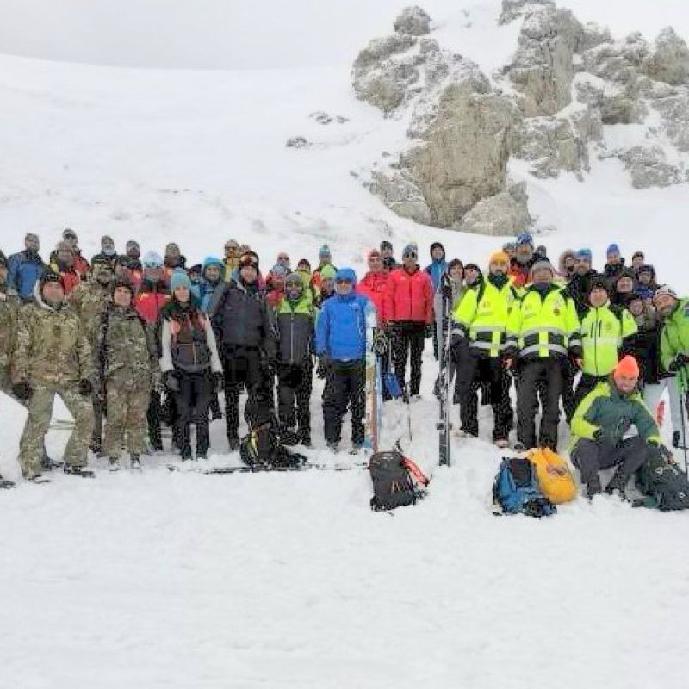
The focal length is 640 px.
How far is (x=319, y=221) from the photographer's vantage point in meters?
27.3

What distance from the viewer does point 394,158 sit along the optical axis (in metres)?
35.2

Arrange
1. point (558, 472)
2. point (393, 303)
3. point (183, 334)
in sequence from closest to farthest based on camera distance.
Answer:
point (558, 472), point (183, 334), point (393, 303)

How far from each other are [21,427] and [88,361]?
2.24 m

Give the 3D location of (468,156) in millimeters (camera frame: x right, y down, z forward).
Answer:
(6831, -10402, 35531)

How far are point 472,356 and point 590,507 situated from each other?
2.59 meters

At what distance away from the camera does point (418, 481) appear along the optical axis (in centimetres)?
688

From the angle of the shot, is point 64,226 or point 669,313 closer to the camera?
point 669,313

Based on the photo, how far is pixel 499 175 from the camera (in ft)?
118

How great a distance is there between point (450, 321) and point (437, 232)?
23106 millimetres

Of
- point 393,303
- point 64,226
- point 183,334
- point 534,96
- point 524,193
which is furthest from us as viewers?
point 534,96

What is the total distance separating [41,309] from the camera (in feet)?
23.7

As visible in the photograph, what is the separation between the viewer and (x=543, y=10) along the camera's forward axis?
151ft

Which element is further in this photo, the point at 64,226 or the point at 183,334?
the point at 64,226

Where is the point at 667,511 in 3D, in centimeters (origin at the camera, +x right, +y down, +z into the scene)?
(314, 162, 623)

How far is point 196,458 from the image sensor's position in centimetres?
792

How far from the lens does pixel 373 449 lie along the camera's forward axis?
796 cm

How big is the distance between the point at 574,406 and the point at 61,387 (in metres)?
6.26

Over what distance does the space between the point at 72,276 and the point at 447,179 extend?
28.0m

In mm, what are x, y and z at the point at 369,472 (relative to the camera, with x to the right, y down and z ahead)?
(269, 1355, 6809)

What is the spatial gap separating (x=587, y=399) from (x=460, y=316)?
1976 mm

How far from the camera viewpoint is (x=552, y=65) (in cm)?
4341

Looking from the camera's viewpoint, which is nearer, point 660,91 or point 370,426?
point 370,426
